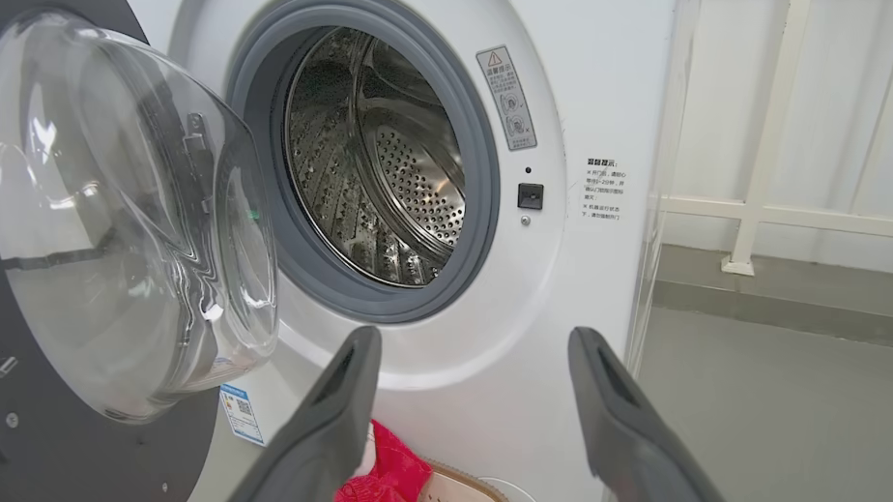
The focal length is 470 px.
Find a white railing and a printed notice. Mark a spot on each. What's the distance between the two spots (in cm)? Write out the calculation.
White railing: at (754, 212), depth: about 124.5 cm
Printed notice: at (492, 59), depth: about 41.6 cm
Offset in the image plane: about 76.1 cm
Depth offset = 124.5 - 41.6 = 82.9 cm
Distance = sqrt(offset in the image plane^2 + depth offset^2) = sqrt(76.1^2 + 82.9^2) = 112.5 cm
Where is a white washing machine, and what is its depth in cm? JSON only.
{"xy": [445, 43], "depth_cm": 43.4}
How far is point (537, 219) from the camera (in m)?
0.46
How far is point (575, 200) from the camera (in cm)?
41.4
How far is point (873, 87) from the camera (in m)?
1.11
